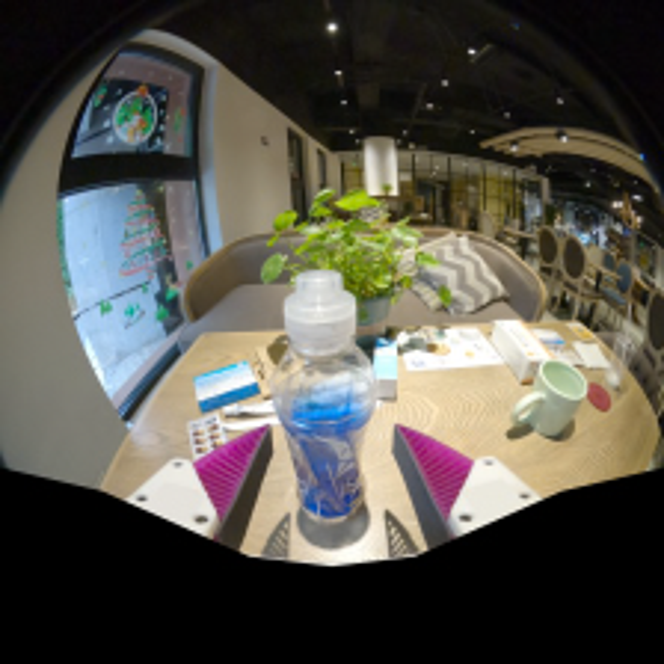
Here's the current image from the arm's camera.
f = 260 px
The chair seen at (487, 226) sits 320.9 cm from the camera.
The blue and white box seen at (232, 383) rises 2.8 cm from the table.
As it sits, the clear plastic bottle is 23.5 cm tall.
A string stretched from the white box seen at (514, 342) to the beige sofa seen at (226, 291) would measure 138.6 cm.
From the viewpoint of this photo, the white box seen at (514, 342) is 40.5 cm away.
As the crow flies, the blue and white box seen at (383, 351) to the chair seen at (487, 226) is 394.2 cm.
